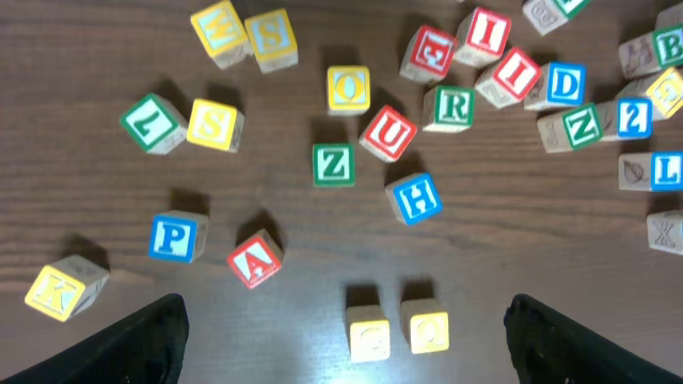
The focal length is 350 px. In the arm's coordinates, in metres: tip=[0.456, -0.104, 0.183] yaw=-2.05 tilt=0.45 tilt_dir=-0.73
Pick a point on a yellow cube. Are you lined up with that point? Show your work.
Yellow cube: pixel (347, 78)
Where the gripper would land: (315, 229)
Error right in the image ~ 0.021 m
Error up in the image ~ 0.112 m
Image right, in the arm's axes = (cos(yaw), sin(yaw)) = (cos(-2.05), sin(-2.05)) = (-0.461, -0.887)
Image up, in the arm's axes = (-sin(yaw), cos(yaw)) = (0.887, -0.461)
Move = error right * image right + error up * image up = 0.021 * (-0.461, -0.887) + 0.112 * (0.887, -0.461) = (0.090, -0.070) m
New position = tip + move = (0.456, -0.104) + (0.090, -0.070) = (0.546, -0.174) m
Length of the move = sqrt(0.090**2 + (-0.070)**2) = 0.114 m
Lined up (within 0.02 m)? 0.114 >= 0.02, so no
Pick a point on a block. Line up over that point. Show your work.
Block: pixel (65, 289)
Where the gripper would land: (315, 229)
Error right in the image ~ -0.172 m
Error up in the image ~ -0.038 m
Image right, in the arm's axes = (cos(yaw), sin(yaw)) = (cos(-2.05), sin(-2.05)) = (-0.461, -0.887)
Image up, in the arm's axes = (-sin(yaw), cos(yaw)) = (0.887, -0.461)
Move = error right * image right + error up * image up = -0.172 * (-0.461, -0.887) + (-0.038) * (0.887, -0.461) = (0.046, 0.170) m
New position = tip + move = (0.456, -0.104) + (0.046, 0.170) = (0.502, 0.066) m
Length of the move = sqrt(0.046**2 + 0.170**2) = 0.176 m
Lined up to begin with (within 0.02 m)? 0.176 >= 0.02, so no
